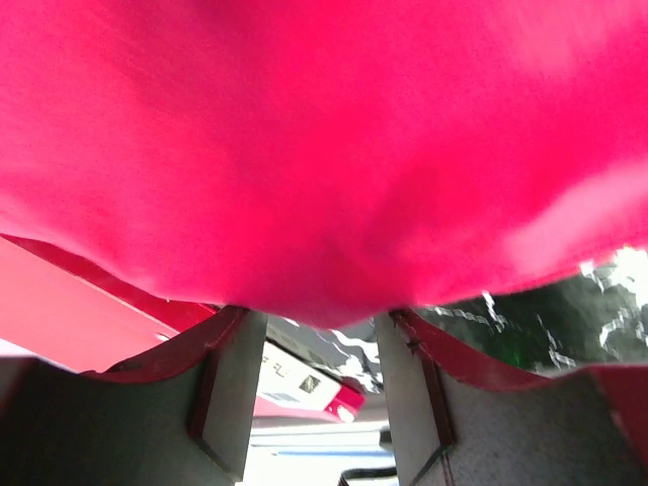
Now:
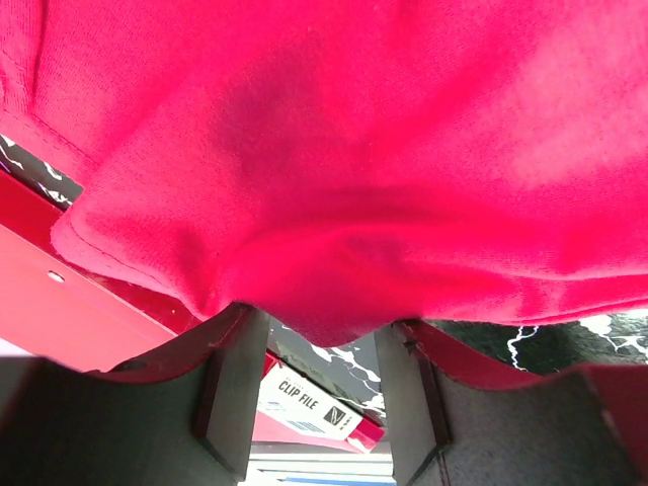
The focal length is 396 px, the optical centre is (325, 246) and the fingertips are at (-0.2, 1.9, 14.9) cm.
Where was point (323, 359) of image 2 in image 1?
[292, 325]
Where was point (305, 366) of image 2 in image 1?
[274, 332]
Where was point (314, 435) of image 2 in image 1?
[292, 406]
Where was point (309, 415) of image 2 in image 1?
[283, 385]
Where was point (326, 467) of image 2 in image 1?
[313, 439]
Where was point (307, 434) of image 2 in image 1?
[285, 406]
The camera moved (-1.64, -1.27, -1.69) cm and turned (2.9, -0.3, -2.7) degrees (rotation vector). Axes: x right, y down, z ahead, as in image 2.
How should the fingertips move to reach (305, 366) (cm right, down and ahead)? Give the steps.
Match in image 1: (274, 332)
Lens distortion: small
Without the rotation = (274, 332) rotated by (-2.9, 0.3, 2.7) degrees = (271, 351)
Parallax in x = 271 - 305 = -34 px
Pixels from centre = 271 - 325 = -54 px
Depth = (focal length * move right - pixels from centre * move ahead) / parallax = (396 * (-1.64) - (-54) * (-1.69)) / (-34) = (-649.44 - 91.26) / (-34) = -740.7 / (-34) = 21.8 cm
Right of the camera = (x - centre x) * depth / focal length = (305 - 325) * 21.8 / 396 = -1.1 cm
Down from the camera = (y - centre y) * depth / focal length = (366 - 246) * 21.8 / 396 = 6.6 cm
Offset = (right, down, depth) - fingertips = (-1.1, 6.6, 21.8) - (-0.2, 1.9, 14.9) = (-0.9, 4.7, 6.9) cm
Would the fingertips close on that exact spot? no
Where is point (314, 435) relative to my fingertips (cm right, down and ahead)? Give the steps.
Match in image 1: (292, 406)
Lens distortion: small
Without the rotation = (292, 406) rotated by (-2.9, 0.3, 2.7) degrees = (285, 428)
Parallax in x = 285 - 314 = -29 px
Pixels from centre = 285 - 325 = -40 px
Depth = (focal length * move right - pixels from centre * move ahead) / parallax = (396 * (-1.64) - (-40) * (-1.69)) / (-29) = (-649.44 - 67.6) / (-29) = -717.04 / (-29) = 24.7 cm
Right of the camera = (x - centre x) * depth / focal length = (314 - 325) * 24.7 / 396 = -0.7 cm
Down from the camera = (y - centre y) * depth / focal length = (435 - 246) * 24.7 / 396 = 11.8 cm
Offset = (right, down, depth) - fingertips = (-0.7, 11.8, 24.7) - (-0.2, 1.9, 14.9) = (-0.5, 9.9, 9.8) cm
Would the fingertips close on that exact spot? no
